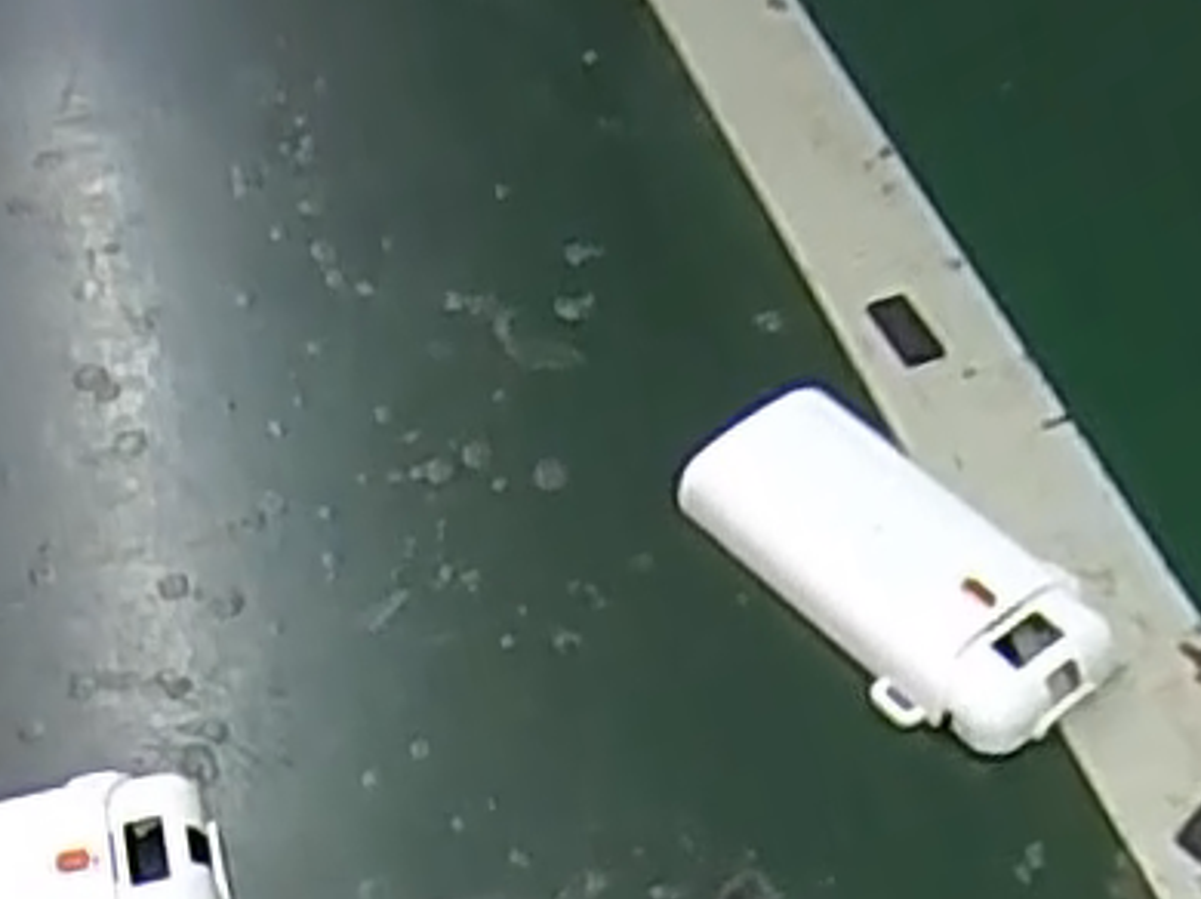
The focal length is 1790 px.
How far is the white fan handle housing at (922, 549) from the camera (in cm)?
38.4
